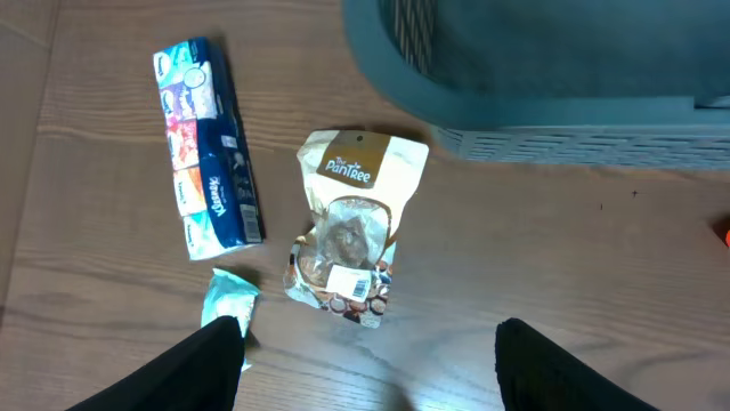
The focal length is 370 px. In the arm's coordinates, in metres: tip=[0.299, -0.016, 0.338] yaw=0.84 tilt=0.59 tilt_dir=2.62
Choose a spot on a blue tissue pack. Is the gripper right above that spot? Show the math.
Blue tissue pack: pixel (207, 138)
Where the gripper would land: (407, 268)
Offset right in the image ≈ -0.230 m
Offset up in the image ≈ 0.147 m
Image right, in the arm's axes = (cos(yaw), sin(yaw)) = (cos(0.84), sin(0.84)) = (0.667, 0.745)
Image up, in the arm's axes = (-sin(yaw), cos(yaw)) = (-0.745, 0.667)
Move = offset right × image right + offset up × image up = -0.230 × (0.667, 0.745) + 0.147 × (-0.745, 0.667) = (-0.263, -0.073) m
Goal = tip + move = (0.299, -0.016) + (-0.263, -0.073) = (0.036, -0.089) m
Distance to move = √((-0.263)² + (-0.073)²) = 0.273 m
Lined up (within 0.02 m)? 0.273 ≥ 0.02, so no
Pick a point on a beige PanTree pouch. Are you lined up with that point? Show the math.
Beige PanTree pouch: pixel (361, 164)
Where the gripper would land: (407, 268)
Offset right in the image ≈ -0.049 m
Offset up in the image ≈ 0.115 m
Image right, in the arm's axes = (cos(yaw), sin(yaw)) = (cos(0.84), sin(0.84)) = (0.667, 0.745)
Image up, in the arm's axes = (-sin(yaw), cos(yaw)) = (-0.745, 0.667)
Move = offset right × image right + offset up × image up = -0.049 × (0.667, 0.745) + 0.115 × (-0.745, 0.667) = (-0.118, 0.040) m
Goal = tip + move = (0.299, -0.016) + (-0.118, 0.040) = (0.181, 0.024) m
Distance to move = √((-0.118)² + 0.040²) = 0.125 m
Lined up (within 0.02 m)? 0.125 ≥ 0.02, so no
